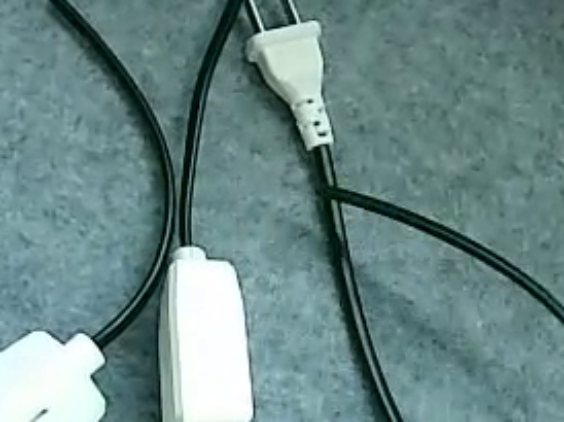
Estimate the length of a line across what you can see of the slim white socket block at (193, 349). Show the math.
Physical span ≈ 2.4 cm
Edge pixels: (158, 351), (247, 347)
Span in pixels = sqrt((247 - 158)^2 + (351 - 347)^2) = 89 px
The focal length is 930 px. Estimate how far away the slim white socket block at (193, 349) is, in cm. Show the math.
Depth = focal length * physical span / span in pixels = 930 * 2.4 / 89 = 25.1 cm
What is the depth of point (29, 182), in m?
0.273
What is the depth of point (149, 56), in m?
0.290
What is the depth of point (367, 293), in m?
0.295
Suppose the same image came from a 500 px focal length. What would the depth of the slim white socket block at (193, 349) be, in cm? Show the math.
Depth = focal length * physical span / span in pixels = 500 * 2.4 / 89 = 13.5 cm
